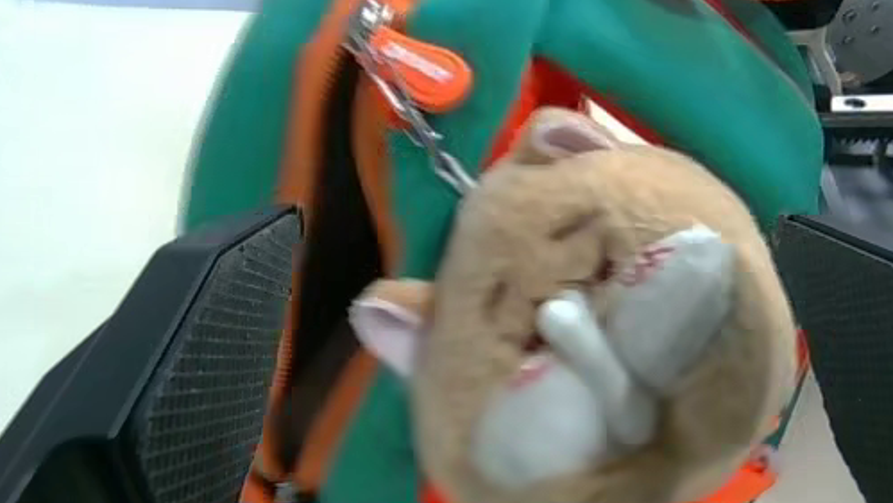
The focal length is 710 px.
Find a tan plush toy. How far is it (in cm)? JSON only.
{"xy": [596, 346], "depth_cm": 10.7}
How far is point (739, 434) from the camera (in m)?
0.105
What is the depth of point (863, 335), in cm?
8.2
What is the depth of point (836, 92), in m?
0.259
